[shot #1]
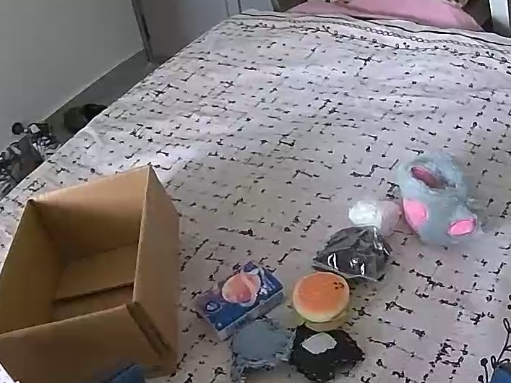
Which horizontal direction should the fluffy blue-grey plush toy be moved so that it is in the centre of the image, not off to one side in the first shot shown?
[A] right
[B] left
[B]
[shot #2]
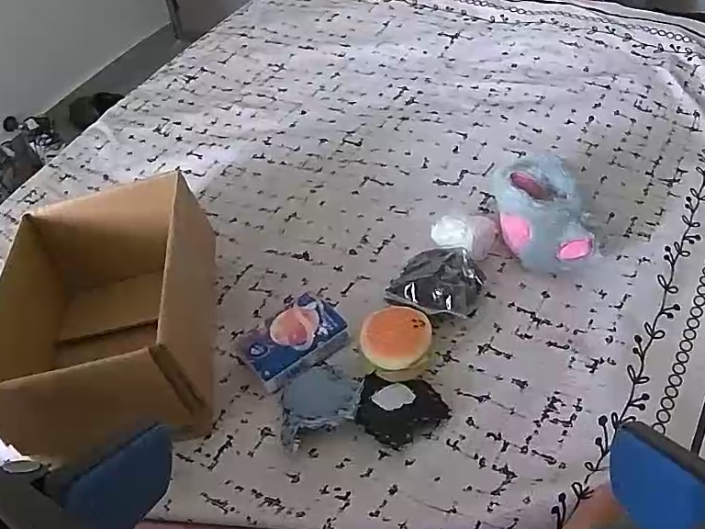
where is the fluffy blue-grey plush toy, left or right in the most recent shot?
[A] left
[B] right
[B]
